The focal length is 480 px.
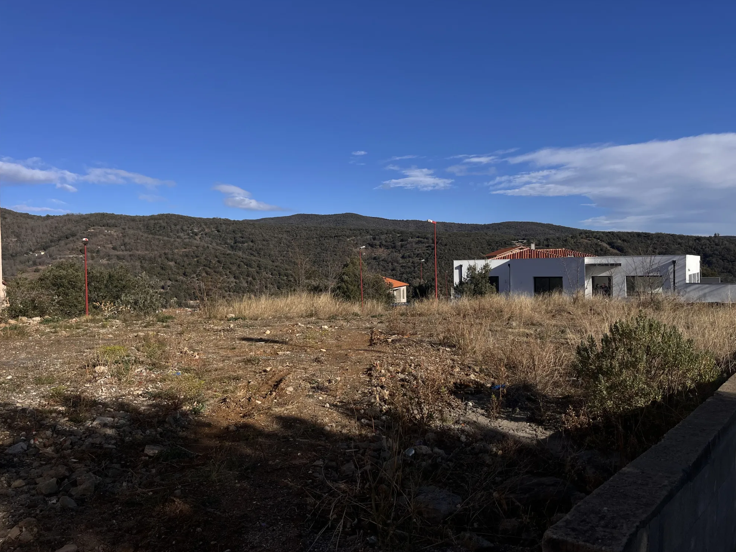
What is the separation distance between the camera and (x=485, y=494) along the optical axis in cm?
292

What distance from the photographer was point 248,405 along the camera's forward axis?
4.65 meters

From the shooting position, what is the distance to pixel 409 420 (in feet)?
13.7

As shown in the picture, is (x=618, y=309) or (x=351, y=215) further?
(x=351, y=215)

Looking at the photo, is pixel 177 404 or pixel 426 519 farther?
pixel 177 404

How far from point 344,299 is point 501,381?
16.5 meters

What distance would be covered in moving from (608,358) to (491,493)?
2159 mm

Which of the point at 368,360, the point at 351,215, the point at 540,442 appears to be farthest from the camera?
the point at 351,215

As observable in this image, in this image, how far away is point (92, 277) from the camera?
16.5 meters

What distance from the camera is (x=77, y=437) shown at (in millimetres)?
3672

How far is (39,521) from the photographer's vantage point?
2.54 metres

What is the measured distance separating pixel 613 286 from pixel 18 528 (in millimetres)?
33204

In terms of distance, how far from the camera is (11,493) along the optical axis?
9.19 feet

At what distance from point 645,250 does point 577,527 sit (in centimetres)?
4962

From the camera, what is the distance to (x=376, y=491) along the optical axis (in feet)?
9.42

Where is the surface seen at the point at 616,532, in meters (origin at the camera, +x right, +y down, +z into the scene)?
(0.78, 0.80, 1.50)

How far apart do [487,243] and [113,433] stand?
47.5 meters

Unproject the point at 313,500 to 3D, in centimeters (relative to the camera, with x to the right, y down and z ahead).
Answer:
(-32, 130, 280)

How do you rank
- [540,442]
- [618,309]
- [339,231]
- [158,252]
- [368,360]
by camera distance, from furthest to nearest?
[339,231] > [158,252] > [618,309] > [368,360] > [540,442]

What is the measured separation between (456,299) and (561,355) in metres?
11.5

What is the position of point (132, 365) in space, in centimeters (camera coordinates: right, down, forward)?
(-293, 111, 599)

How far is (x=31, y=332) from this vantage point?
9407mm

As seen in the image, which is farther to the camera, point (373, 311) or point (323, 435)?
point (373, 311)
